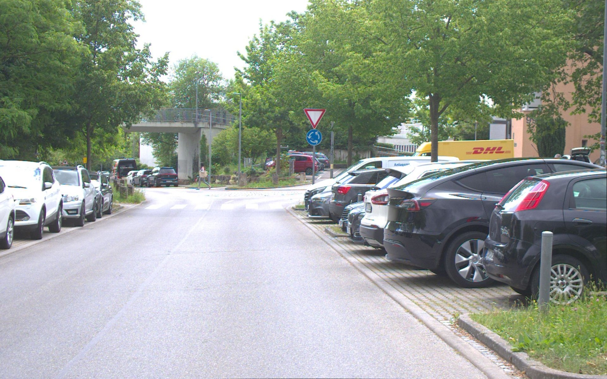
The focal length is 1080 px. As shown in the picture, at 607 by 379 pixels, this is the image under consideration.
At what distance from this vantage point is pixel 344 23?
25125mm

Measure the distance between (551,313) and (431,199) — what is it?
386 cm

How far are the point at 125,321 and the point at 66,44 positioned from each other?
26.9 m

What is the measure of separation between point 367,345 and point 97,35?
32.1 metres

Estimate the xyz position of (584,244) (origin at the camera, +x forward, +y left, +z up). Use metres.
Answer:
(11.03, -2.88, -0.59)

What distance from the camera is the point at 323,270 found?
16523 mm

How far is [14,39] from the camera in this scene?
121 feet

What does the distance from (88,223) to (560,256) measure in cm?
1962

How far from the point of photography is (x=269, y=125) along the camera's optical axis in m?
73.4

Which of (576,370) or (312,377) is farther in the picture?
(312,377)

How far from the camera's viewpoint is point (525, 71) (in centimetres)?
2381

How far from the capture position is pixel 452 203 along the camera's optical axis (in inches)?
528

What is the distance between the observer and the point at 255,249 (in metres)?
20.8

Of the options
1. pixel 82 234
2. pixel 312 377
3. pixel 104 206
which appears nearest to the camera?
pixel 312 377

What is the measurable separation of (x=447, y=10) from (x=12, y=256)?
405 inches

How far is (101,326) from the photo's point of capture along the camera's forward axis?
10864 millimetres

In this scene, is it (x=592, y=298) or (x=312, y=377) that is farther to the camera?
(x=592, y=298)

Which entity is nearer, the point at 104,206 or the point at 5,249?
the point at 5,249

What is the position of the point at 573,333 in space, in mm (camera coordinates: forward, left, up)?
(8941, -2245, -1214)

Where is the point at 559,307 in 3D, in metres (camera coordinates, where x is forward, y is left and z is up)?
(10.00, -2.38, -1.12)

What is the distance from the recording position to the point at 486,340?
9300 mm

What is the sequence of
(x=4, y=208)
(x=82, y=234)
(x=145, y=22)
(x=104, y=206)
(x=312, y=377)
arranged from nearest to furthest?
(x=312, y=377) → (x=4, y=208) → (x=82, y=234) → (x=104, y=206) → (x=145, y=22)

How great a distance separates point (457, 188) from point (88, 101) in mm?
26921
